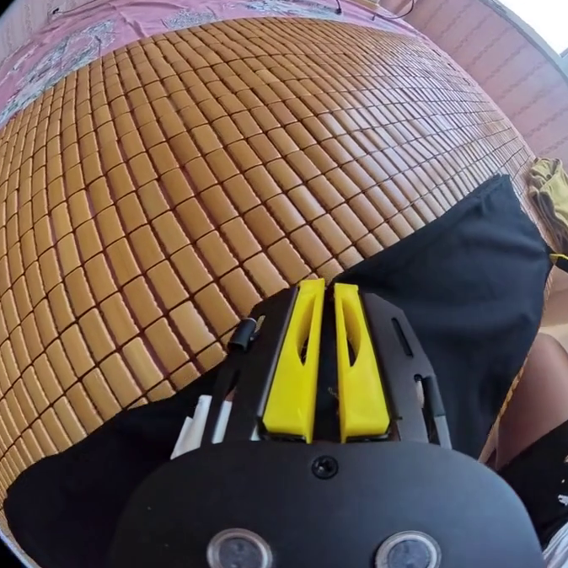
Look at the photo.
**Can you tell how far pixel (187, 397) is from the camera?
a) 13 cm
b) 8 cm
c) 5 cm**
a) 13 cm

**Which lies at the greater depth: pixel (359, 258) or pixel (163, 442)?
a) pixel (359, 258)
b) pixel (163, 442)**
a) pixel (359, 258)

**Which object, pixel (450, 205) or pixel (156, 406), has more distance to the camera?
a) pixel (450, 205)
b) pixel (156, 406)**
a) pixel (450, 205)

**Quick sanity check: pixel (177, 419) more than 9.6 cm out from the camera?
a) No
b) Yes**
b) Yes

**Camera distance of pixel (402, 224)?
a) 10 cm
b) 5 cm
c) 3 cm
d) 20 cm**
d) 20 cm

